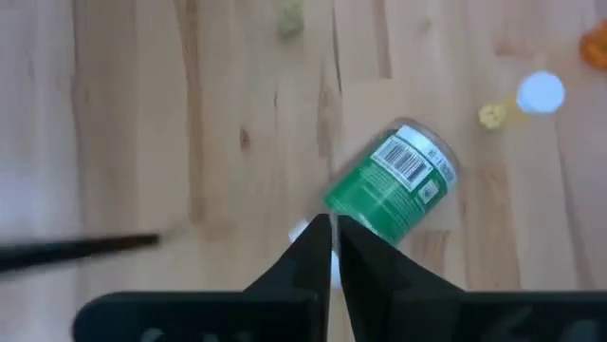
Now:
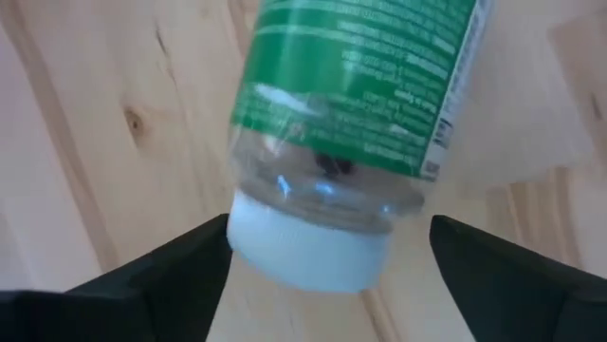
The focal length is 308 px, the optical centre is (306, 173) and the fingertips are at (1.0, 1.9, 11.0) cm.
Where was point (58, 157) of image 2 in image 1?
[188, 139]
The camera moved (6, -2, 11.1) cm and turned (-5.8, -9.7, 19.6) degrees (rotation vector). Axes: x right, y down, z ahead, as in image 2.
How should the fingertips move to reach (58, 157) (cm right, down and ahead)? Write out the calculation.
Same point in image 1: (188, 139)
Lens distortion: small
With the camera's turn undone = (188, 139) rotated by (5.8, 9.7, -19.6) degrees = (234, 142)
Parallax in x = 234 - 58 = 176 px
Pixels from centre = 234 - 306 = -72 px
Depth = (focal length * move right - pixels from centre * move ahead) / parallax = (308 * 6 - (-72) * 11.1) / 176 = (1848 - (-799.2)) / 176 = 2647.2 / 176 = 15.0 cm
Right of the camera = (x - centre x) * depth / focal length = (58 - 306) * 15.0 / 308 = -12.1 cm
Down from the camera = (y - centre y) * depth / focal length = (157 - 173) * 15.0 / 308 = -0.8 cm
Offset = (right, down, depth) - fingertips = (-12.1, -0.8, 15.0) - (1.0, 1.9, 11.0) = (-13.1, -2.7, 4.0) cm
Would closing now pinch that exact spot? no
